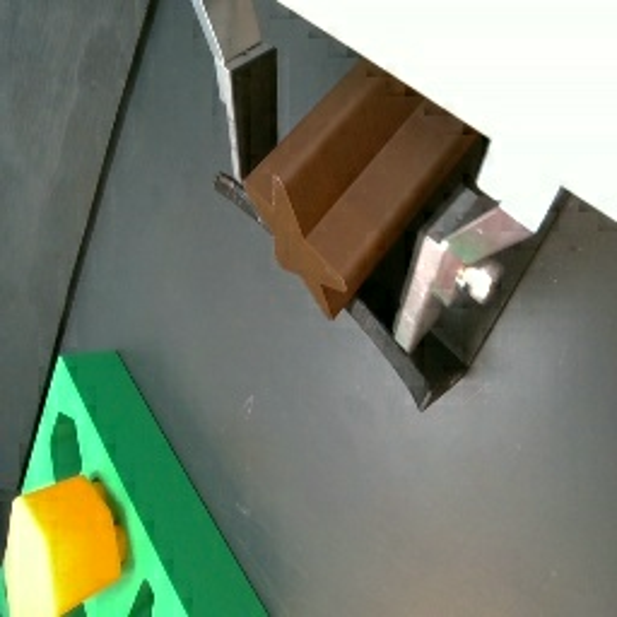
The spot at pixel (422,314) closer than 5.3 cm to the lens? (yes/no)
no
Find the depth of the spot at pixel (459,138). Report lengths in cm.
14
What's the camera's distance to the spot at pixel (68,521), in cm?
23
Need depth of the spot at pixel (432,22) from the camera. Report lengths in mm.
70
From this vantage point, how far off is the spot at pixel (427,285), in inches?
5
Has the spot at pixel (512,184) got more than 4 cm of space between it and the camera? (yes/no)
yes
